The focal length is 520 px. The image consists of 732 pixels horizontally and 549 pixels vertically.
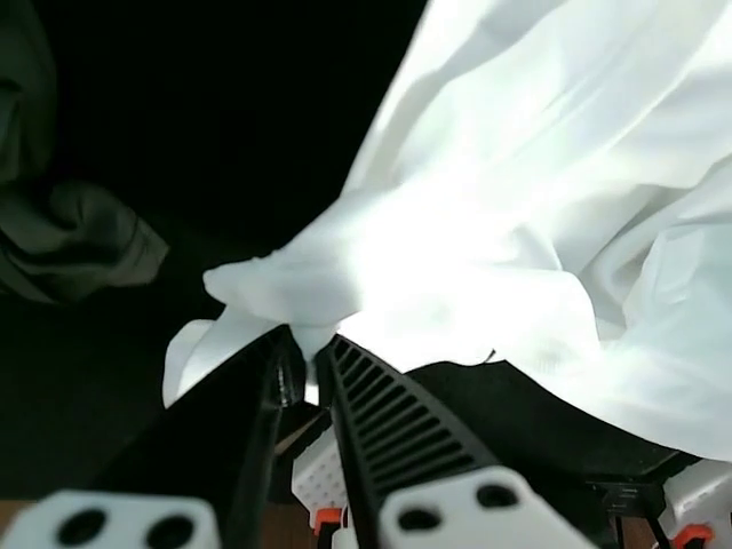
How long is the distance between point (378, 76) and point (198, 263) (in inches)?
4.11

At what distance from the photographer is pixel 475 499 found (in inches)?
2.98

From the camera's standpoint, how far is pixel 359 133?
0.20 metres

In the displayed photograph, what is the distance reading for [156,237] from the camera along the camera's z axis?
0.21 meters

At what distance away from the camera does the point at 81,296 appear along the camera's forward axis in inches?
8.79

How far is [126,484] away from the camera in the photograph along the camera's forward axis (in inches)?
3.03

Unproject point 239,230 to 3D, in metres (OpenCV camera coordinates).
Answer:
(-0.047, -0.015, 0.212)

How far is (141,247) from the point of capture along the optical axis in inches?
8.43

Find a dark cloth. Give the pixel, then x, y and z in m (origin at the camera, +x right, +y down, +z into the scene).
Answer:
(70, 229), at (-0.114, -0.016, 0.210)

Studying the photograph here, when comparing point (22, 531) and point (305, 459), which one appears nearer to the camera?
point (22, 531)

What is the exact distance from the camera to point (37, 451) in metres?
0.26

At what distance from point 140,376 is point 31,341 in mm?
48

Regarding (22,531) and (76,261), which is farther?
(76,261)

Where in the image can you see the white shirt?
(515, 207)

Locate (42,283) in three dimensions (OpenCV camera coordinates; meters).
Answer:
(-0.131, 0.006, 0.220)

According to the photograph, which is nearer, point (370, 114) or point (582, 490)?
point (370, 114)

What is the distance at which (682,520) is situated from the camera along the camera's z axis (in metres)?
0.28

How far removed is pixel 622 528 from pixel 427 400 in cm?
25.4

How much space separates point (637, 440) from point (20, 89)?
305mm
